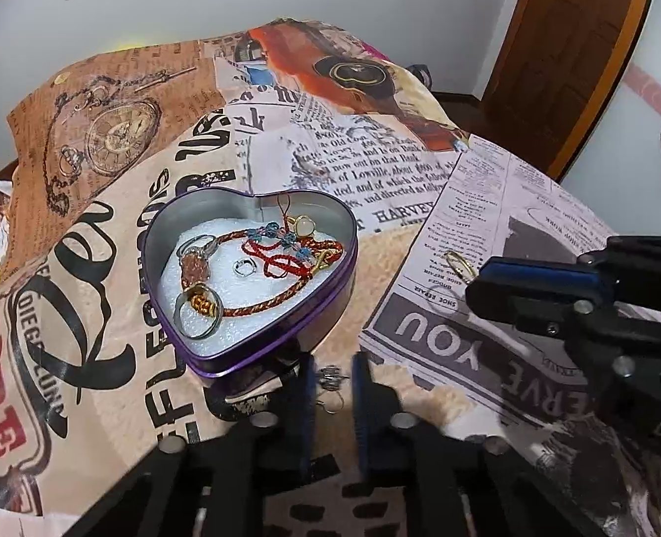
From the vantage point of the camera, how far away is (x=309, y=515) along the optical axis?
3.09 inches

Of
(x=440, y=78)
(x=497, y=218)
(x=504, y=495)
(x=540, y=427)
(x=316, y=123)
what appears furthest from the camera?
(x=440, y=78)

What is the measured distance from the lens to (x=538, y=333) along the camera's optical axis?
8.5 centimetres

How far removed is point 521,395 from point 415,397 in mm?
54

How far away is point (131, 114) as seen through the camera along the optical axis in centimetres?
33.7

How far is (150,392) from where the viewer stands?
106 millimetres

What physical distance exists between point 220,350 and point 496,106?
221.3 cm

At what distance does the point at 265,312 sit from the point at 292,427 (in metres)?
0.048

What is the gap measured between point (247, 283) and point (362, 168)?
127 millimetres

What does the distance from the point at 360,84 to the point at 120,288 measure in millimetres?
517

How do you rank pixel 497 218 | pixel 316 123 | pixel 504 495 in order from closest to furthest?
1. pixel 504 495
2. pixel 497 218
3. pixel 316 123

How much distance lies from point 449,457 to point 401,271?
11.0 cm

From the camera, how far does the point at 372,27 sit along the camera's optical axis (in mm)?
1154

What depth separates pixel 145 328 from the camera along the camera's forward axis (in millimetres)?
132

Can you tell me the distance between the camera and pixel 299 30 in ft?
1.663

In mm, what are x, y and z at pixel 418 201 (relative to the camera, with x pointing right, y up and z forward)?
(59, 46, 197)

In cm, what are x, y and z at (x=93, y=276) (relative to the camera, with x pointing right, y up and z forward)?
(-16.0, -0.3, 15.9)

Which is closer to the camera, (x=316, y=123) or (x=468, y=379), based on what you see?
(x=468, y=379)

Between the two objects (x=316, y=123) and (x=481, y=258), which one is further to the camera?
(x=316, y=123)

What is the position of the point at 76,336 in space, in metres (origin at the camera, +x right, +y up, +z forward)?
(-0.157, -0.039, 0.135)

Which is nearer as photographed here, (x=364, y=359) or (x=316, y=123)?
(x=364, y=359)

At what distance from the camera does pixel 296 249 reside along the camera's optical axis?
137mm

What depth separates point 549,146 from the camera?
1.353 m
